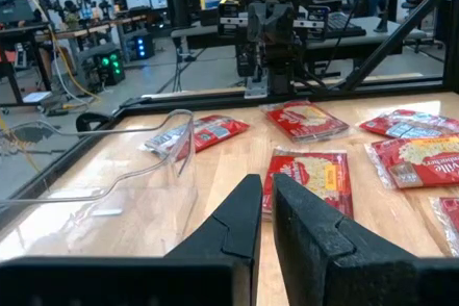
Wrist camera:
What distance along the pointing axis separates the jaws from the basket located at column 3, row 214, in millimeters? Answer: 222 millimeters.
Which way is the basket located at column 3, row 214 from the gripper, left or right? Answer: Left.
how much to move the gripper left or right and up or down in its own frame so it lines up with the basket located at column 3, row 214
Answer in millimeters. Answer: 271 millimeters left, 155 millimeters down.
